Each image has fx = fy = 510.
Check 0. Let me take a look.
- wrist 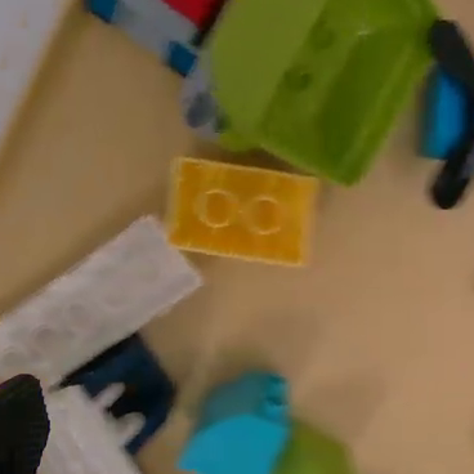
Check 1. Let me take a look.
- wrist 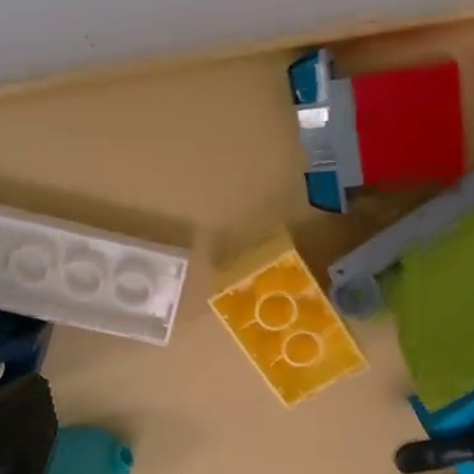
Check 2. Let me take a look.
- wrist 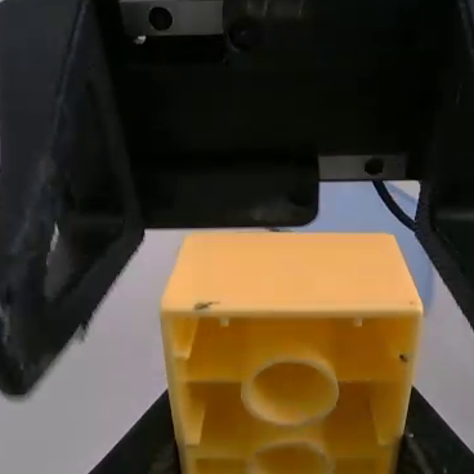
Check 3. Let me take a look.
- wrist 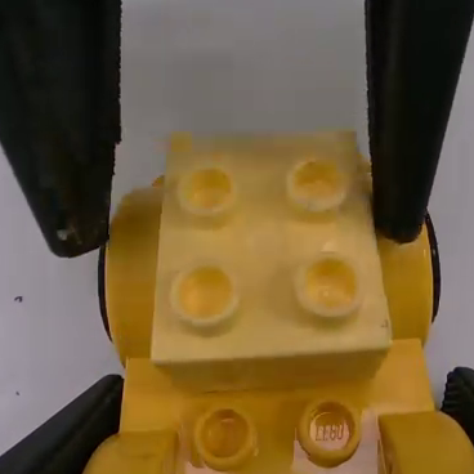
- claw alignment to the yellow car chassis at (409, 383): right by 2.0 cm, up by 1.1 cm
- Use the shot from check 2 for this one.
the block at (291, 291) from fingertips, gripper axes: right by 0.0 cm, up by 3.7 cm, back by 1.8 cm
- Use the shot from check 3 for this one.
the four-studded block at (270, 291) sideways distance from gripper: left by 0.3 cm
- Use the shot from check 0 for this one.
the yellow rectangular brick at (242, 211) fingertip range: 9.2 cm
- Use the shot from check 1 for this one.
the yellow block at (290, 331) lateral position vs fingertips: right by 0.1 cm
